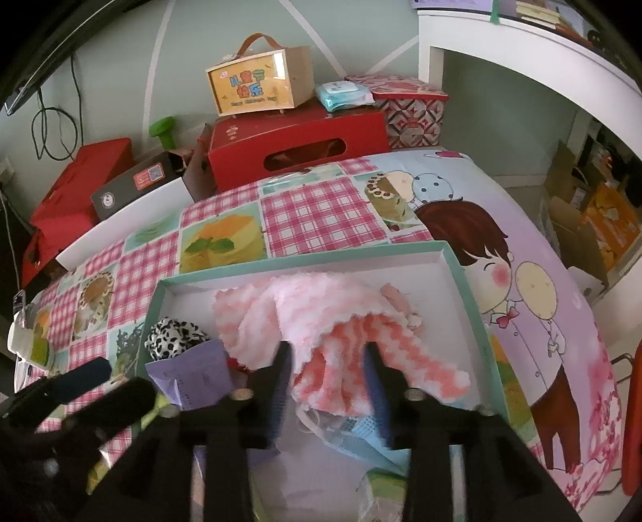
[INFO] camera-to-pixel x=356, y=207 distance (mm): 280
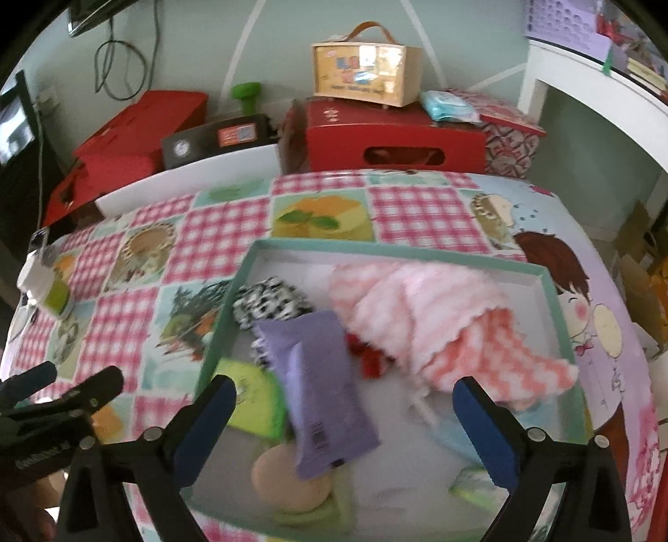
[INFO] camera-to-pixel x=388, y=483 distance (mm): 133
